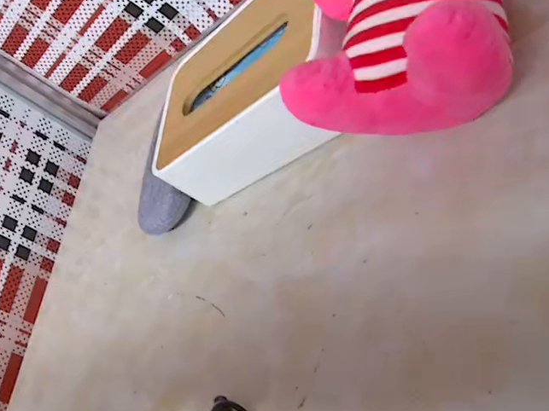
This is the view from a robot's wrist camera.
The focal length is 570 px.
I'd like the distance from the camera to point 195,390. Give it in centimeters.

42.5 cm.

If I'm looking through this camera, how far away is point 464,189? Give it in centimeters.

35.1 cm.

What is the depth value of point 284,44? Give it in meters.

0.428 m.

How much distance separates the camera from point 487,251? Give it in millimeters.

323 mm.

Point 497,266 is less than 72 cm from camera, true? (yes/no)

Yes.

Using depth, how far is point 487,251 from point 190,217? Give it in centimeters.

28.0 cm.

